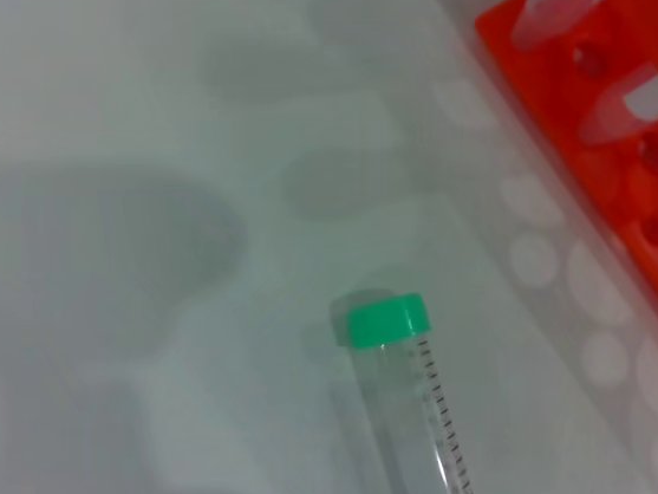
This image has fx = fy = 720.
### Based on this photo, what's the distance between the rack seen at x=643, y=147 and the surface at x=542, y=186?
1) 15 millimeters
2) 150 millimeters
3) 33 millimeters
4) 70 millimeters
3)

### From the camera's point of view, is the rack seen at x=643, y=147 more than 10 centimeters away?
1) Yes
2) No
1)

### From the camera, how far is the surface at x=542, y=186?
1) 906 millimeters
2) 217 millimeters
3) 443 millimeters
2)

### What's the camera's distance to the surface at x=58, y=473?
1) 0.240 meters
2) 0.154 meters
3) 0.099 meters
2)

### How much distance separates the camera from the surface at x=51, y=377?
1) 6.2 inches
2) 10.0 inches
1)

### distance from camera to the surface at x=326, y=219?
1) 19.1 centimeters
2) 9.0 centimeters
1)

